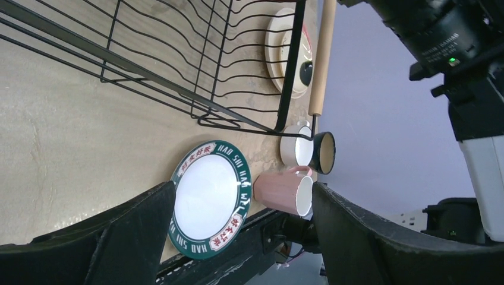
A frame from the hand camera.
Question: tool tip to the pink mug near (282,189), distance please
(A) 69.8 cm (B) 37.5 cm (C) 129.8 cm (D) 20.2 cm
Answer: B

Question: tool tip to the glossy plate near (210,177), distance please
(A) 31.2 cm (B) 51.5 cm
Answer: A

